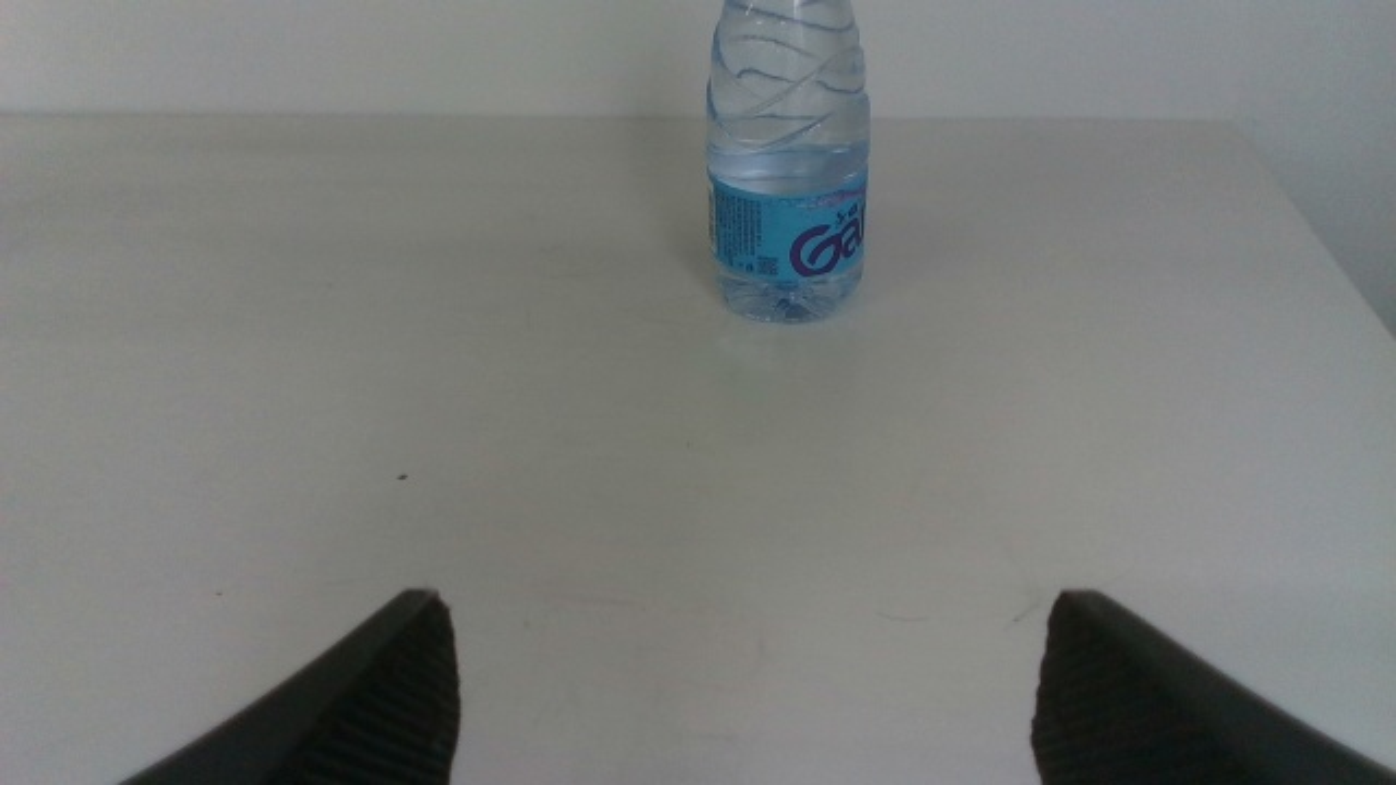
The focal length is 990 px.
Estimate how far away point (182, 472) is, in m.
0.363
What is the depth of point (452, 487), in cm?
35.1
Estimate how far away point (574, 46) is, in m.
0.608
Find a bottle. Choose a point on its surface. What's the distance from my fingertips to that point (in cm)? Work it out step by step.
Where the fingertips would meet: pixel (753, 653), depth ≈ 11.9 cm
Bottle: pixel (788, 99), depth ≈ 37.7 cm
Forward = object depth - fingertip depth = 37.7 - 11.9 = 25.8 cm
Right of the fingertips ≈ 2.8 cm
Down from the fingertips ≈ -14.3 cm
Straight-line distance = √(forward² + right² + down²) = √(25.8² + 2.8² + (-14.3)²) = 29.6 cm
